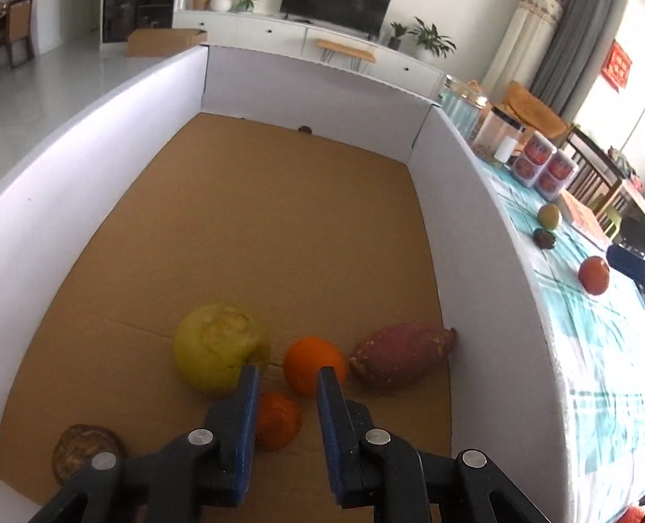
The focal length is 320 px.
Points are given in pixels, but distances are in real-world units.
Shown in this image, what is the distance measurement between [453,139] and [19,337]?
38.8 cm

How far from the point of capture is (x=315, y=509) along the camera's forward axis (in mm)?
131

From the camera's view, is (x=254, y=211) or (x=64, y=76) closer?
(x=254, y=211)

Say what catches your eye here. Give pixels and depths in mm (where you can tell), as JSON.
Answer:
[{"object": "small tangerine", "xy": [278, 420], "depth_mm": 135}, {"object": "yellow-green pomelo", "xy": [218, 346], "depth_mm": 135}, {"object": "sweet potato", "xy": [400, 354], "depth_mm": 173}, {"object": "flat brown dried fruit", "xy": [84, 450], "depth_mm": 98}, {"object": "orange", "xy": [312, 362]}, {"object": "white-walled box", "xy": [29, 199], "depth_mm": 116}]

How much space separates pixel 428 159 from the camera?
1.125 feet

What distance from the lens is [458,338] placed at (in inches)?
8.50

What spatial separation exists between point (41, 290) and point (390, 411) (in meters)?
0.23

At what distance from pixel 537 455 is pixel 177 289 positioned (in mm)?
230

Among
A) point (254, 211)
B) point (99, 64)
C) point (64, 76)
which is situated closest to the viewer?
point (254, 211)

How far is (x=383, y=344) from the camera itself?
0.17 metres

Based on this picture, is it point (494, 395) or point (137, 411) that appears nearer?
point (137, 411)

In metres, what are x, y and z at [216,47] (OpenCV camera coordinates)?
(-0.115, -0.259, 0.303)

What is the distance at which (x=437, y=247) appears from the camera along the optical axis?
0.29 meters

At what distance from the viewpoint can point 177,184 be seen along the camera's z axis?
0.843 ft

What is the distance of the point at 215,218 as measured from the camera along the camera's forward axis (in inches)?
9.57

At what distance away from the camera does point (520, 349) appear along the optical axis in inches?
5.88

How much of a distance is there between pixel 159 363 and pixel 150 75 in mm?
230

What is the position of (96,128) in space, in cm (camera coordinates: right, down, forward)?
(-14.8, -9.6, 16.3)
